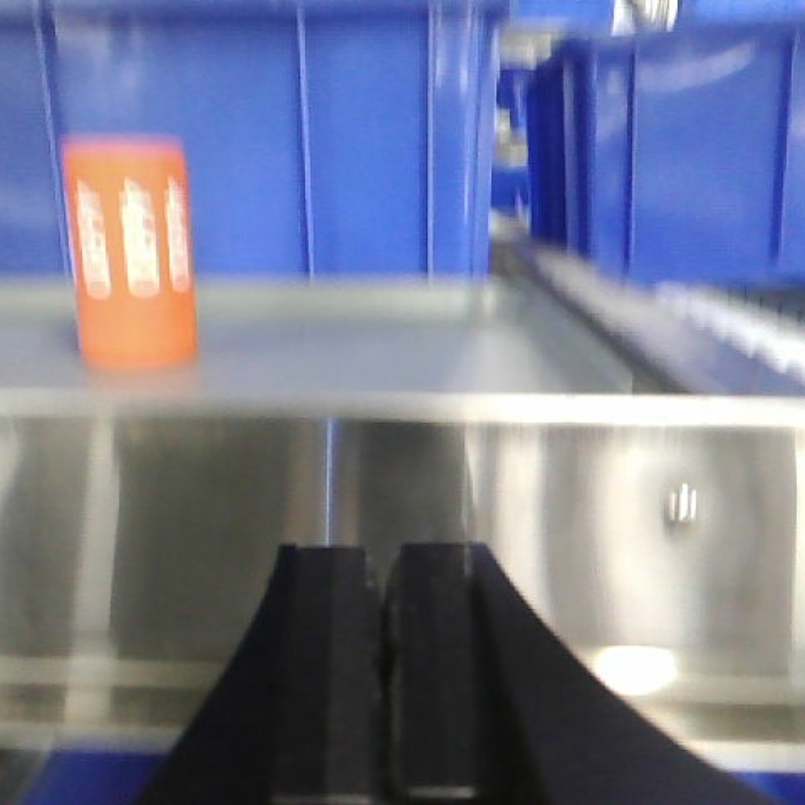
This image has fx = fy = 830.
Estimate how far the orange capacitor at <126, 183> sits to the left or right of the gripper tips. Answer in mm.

88 mm left

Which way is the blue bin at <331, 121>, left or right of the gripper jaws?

left

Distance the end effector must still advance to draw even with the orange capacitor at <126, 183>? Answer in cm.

approx. 21.0 cm

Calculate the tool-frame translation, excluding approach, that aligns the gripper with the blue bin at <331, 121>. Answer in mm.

19 mm left, 38 mm up

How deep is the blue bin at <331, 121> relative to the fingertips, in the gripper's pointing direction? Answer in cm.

approx. 36.1 cm

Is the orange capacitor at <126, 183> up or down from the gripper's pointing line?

up

